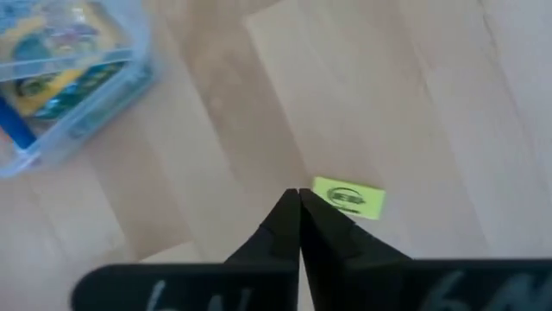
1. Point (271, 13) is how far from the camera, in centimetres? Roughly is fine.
18 cm
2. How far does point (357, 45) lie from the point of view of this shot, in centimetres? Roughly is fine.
18 cm
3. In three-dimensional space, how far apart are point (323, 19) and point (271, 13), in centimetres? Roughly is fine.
3 cm
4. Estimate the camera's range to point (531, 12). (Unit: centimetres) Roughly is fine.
18 cm
